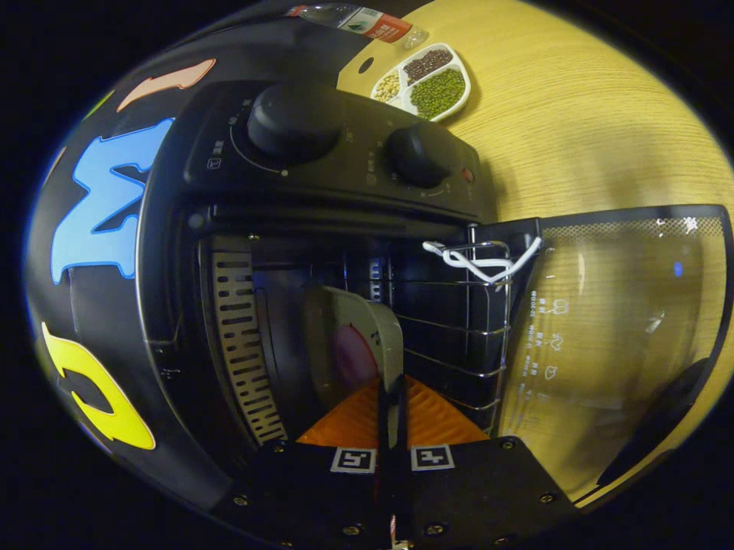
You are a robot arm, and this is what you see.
**Which one is more in the foreground, point 404,173 or point 471,397?**
point 404,173

**How far does the camera sit from point 545,322?**
around 11.7 cm

**What distance is point 553,168 from the camera at?**
around 10.6 cm

**How far away from the viewer does point 229,198 sit?**
around 7.0 cm

**Depth of point 342,435 from the viewer?**
around 8.0 cm

